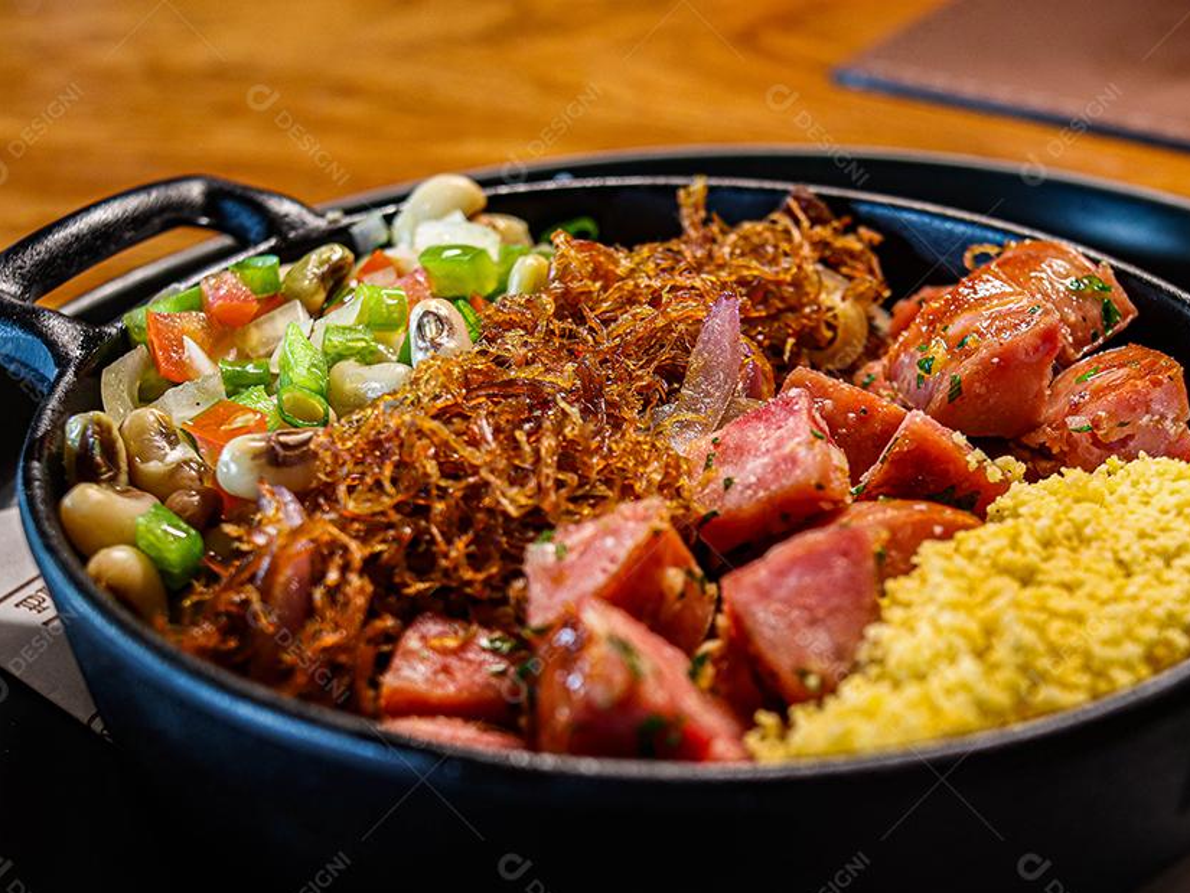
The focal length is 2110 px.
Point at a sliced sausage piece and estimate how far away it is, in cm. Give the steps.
Position in the image: (625, 693)
Edge pixels: (540, 651), (746, 753)
Size in the image = √((746 - 540)² + (753 - 651)²) = 230 px
Actual size ≈ 3.0 cm
Distance = focal length · actual size / size in the image = 2110 · 3.0 / 230 = 27.5 cm
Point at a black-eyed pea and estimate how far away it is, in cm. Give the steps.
Position in the image: (101, 514)
Edge pixels: (62, 527), (157, 501)
Size in the image = √((157 - 62)² + (527 - 501)²) = 98 px
Actual size ≈ 1.4 cm
Distance = focal length · actual size / size in the image = 2110 · 1.4 / 98 = 30.1 cm
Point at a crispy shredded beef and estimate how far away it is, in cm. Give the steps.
Position in the image: (511, 445)
Edge pixels: (205, 655), (835, 220)
Size in the image = √((835 - 205)² + (655 - 220)²) = 766 px
Actual size ≈ 11.9 cm
Distance = focal length · actual size / size in the image = 2110 · 11.9 / 766 = 32.8 cm
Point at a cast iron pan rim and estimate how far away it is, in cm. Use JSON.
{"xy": [541, 763], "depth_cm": 25.4}
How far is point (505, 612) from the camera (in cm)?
30.8
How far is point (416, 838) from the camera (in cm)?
26.7
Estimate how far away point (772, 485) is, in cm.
31.5
